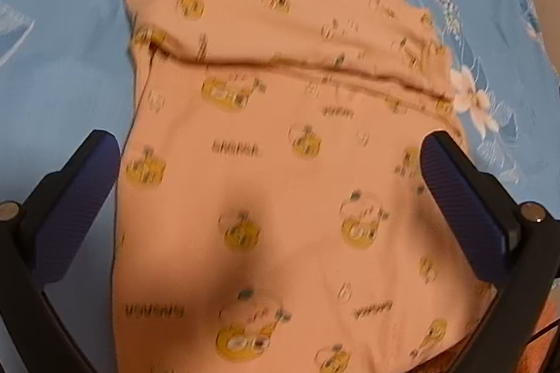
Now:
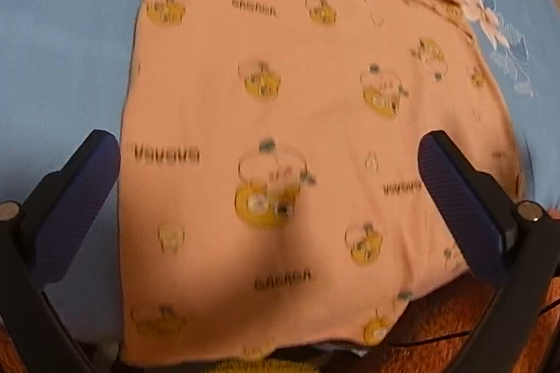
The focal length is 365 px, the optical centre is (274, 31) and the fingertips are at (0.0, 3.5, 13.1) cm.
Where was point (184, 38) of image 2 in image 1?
[165, 197]
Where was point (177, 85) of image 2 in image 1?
[160, 247]
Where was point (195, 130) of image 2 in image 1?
[179, 288]
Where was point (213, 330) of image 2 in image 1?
out of view
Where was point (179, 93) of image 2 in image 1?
[162, 255]
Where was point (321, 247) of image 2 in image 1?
[293, 367]
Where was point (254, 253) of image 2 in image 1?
out of view
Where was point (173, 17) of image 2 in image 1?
[153, 176]
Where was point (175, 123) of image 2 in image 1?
[160, 283]
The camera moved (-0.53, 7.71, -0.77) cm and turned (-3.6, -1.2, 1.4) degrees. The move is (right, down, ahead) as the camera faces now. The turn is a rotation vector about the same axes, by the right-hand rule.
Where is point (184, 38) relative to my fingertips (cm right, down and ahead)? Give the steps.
In image 1: (165, 197)
Lens distortion: too large to triangulate
Depth ≈ 19.3 cm
Right of the camera = (x − centre x) × depth / focal length = (184 − 274) × 19.3 / 365 = -4.8 cm
Down from the camera = (y − centre y) × depth / focal length = (38 − 31) × 19.3 / 365 = 0.4 cm
From the fingertips = (right, down, depth) − fingertips = (-4.8, 0.4, 19.3) − (0.0, 3.5, 13.1) = (-4.8, -3.1, 6.2) cm
If I closed now, would that point be between the fingertips? no
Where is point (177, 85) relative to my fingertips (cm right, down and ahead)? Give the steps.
In image 1: (160, 247)
Lens distortion: too large to triangulate
Depth ≈ 17.6 cm
Right of the camera ≈ -4.9 cm
Down from the camera ≈ 2.7 cm
From the fingertips = (right, down, depth) − fingertips = (-4.9, 2.7, 17.6) − (0.0, 3.5, 13.1) = (-4.9, -0.8, 4.5) cm
If I closed now, would that point be between the fingertips? no
